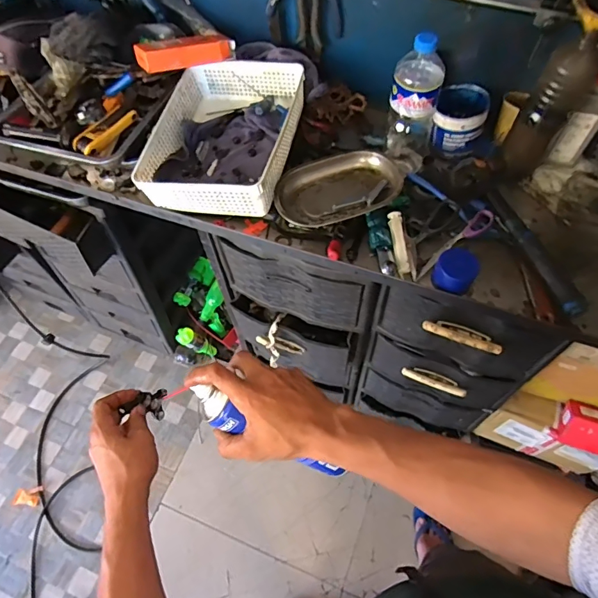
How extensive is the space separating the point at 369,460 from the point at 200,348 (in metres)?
1.167

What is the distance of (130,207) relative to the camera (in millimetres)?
820

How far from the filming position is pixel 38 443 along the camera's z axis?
4.729 feet

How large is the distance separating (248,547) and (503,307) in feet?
3.379

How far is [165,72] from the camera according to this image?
829 mm

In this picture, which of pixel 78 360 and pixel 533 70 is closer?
pixel 533 70

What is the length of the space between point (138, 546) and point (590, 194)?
2.905 ft

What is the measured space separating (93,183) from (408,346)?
72.7cm

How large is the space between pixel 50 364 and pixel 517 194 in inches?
62.14

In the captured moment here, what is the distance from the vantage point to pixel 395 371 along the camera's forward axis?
1.049 meters

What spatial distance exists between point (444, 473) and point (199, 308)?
3.862 feet

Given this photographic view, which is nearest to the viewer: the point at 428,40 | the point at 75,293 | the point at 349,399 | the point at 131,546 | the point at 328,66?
the point at 131,546

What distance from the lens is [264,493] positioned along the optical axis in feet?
4.330

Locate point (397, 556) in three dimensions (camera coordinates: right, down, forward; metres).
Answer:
(0.278, 0.729, 1.230)

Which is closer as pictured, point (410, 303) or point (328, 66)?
point (410, 303)

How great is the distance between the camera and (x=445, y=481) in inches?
15.03

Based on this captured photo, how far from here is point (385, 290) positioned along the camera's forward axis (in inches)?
31.68

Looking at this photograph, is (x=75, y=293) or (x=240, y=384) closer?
(x=240, y=384)

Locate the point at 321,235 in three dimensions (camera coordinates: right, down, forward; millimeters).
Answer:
(39, -113, 772)

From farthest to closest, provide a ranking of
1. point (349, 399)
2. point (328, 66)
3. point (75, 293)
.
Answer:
point (75, 293) → point (349, 399) → point (328, 66)

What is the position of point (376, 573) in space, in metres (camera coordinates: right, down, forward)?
(0.219, 0.775, 1.225)

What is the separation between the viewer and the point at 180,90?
861 millimetres

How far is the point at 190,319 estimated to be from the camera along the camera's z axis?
4.843ft
